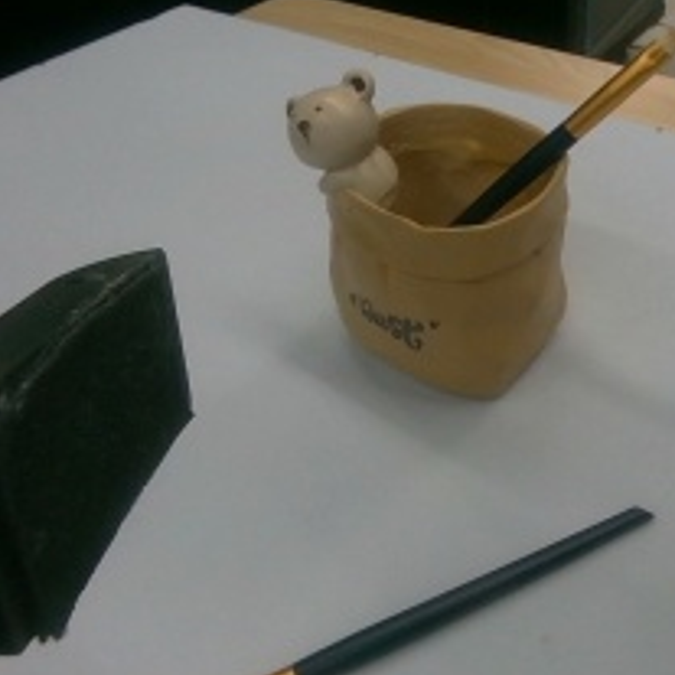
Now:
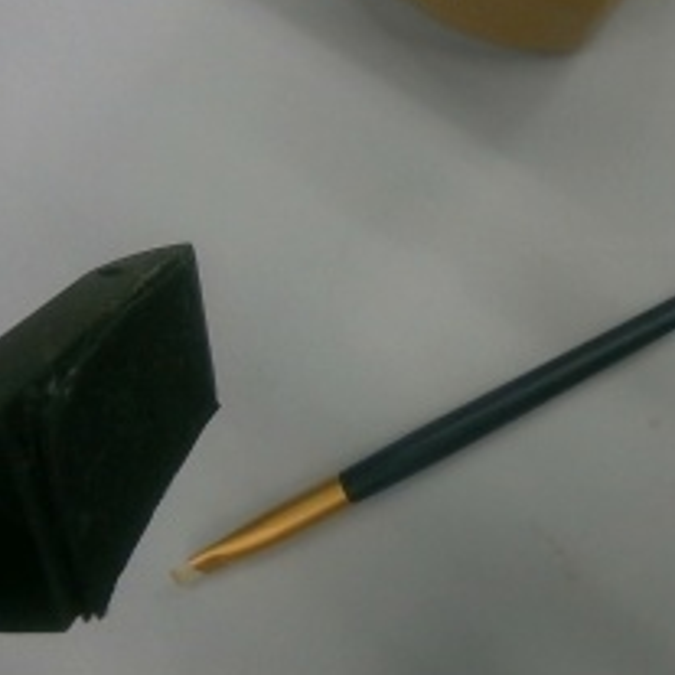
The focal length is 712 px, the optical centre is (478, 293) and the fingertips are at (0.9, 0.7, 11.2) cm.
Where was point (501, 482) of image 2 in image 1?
out of view
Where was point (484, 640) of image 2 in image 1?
out of view
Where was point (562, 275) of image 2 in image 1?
[478, 531]
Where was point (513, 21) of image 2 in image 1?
[454, 370]
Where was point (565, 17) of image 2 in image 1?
[484, 367]
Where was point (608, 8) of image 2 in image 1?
[515, 370]
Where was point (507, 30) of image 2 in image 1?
[451, 379]
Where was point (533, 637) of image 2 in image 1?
out of view
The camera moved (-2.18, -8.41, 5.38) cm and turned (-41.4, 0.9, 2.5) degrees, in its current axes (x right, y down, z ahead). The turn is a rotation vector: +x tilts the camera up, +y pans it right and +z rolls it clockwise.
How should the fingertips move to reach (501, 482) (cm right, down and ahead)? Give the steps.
Same point in image 1: out of view, so can't triangulate
Estimated depth ≈ 15.0 cm
Right of the camera = (x − centre x) × depth ÷ focal length = (501 − 478) × 15.0 ÷ 712 = 0.5 cm
Down from the camera = (y − centre y) × depth ÷ focal length = (482 − 293) × 15.0 ÷ 712 = 4.0 cm
Offset = (right, down, depth) − fingertips = (0.5, 4.0, 15.0) − (0.9, 0.7, 11.2) = (-0.4, 3.3, 3.8) cm
Between the fingers? no
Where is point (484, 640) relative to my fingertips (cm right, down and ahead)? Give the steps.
Same point in image 1: out of view, so can't triangulate
Estimated depth ≈ 14.6 cm
Right of the camera = (x − centre x) × depth ÷ focal length = (484 − 478) × 14.6 ÷ 712 = 0.1 cm
Down from the camera = (y − centre y) × depth ÷ focal length = (640 − 293) × 14.6 ÷ 712 = 7.1 cm
Offset = (right, down, depth) − fingertips = (0.1, 7.1, 14.6) − (0.9, 0.7, 11.2) = (-0.8, 6.4, 3.4) cm
Between the fingers? no
